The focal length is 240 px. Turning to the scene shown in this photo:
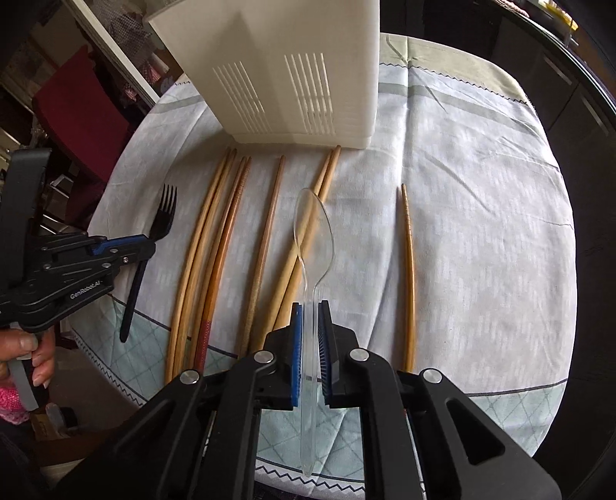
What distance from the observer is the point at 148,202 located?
0.22 metres

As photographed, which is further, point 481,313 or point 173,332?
point 173,332

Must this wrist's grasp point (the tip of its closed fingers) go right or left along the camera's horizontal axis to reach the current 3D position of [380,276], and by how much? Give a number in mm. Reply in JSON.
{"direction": "right", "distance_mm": 50}

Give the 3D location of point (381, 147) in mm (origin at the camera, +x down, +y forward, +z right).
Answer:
(-92, 183, 65)

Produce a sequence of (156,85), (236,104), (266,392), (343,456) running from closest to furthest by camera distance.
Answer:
(266,392), (343,456), (236,104), (156,85)

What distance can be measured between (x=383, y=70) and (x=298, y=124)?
16.4 cm

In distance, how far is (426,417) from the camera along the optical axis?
0.172 feet

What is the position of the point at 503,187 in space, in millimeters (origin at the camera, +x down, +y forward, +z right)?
(-60, 152, 178)

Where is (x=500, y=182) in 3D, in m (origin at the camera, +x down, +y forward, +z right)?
(-0.065, 0.154, 0.176)

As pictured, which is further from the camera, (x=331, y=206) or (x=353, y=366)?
(x=331, y=206)

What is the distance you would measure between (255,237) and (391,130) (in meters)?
0.15

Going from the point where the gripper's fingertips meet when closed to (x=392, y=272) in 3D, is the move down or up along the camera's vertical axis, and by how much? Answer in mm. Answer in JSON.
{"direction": "up", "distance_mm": 24}

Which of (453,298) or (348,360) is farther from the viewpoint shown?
(453,298)

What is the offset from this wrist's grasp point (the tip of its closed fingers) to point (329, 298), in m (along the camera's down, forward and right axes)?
(-0.007, 0.030, 0.015)

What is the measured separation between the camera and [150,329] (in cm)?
17.9

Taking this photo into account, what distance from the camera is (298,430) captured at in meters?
0.14

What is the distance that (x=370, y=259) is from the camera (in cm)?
16.1

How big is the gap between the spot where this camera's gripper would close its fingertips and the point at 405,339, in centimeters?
7.0

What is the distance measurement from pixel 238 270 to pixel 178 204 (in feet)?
0.34

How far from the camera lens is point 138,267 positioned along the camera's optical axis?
194 mm

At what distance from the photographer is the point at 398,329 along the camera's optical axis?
0.474 feet

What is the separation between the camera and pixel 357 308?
15.4cm

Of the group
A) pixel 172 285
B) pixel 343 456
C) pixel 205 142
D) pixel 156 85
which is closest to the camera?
pixel 343 456

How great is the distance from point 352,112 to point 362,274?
0.12m

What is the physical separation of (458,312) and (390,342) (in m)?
0.05

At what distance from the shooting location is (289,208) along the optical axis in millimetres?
183

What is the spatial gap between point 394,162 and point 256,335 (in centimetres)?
17.3
